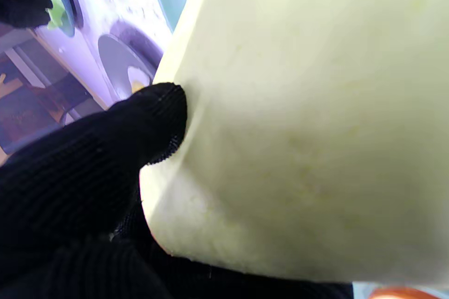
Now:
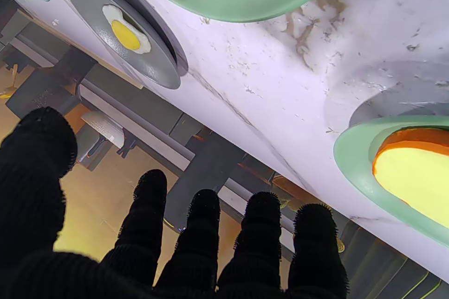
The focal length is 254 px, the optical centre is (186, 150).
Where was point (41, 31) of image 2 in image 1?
[42, 50]
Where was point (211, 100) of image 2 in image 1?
hidden
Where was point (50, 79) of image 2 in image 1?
[36, 100]
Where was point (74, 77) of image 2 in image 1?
[63, 104]
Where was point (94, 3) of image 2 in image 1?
[123, 61]
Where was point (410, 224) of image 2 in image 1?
out of view
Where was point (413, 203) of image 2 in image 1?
out of view
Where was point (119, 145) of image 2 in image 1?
hidden
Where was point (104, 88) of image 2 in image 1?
hidden
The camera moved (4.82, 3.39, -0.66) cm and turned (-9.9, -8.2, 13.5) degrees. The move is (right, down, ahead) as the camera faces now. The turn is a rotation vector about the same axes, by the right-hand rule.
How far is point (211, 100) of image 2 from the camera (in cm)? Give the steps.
In image 1: hidden, so can't triangulate
Depth by eye ≈ 37.4 cm
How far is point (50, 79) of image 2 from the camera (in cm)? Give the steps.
In image 1: (36, 100)
Lens distortion: small
Without the rotation = (36, 100) rotated by (9.9, 8.2, -13.5) degrees = (65, 90)
Shift in x = 65 - 50 = 15 px
Pixels from centre = 65 - 186 = -121 px
Depth = (focal length · move right - pixels from centre · move ahead) / shift = (254 · 4.82 - (-121) · (-0.66)) / 15 = (1224.28 - 79.86) / 15 = 1144.42 / 15 = 76.3 cm
